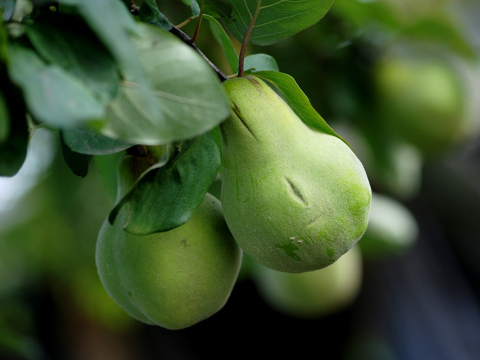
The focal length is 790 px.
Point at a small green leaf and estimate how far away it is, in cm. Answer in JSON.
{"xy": [170, 92], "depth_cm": 33.0}
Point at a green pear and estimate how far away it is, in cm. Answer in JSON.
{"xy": [288, 184], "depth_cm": 38.3}
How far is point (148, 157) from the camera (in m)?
0.462
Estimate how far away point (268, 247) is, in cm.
38.9
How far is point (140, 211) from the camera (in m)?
0.388
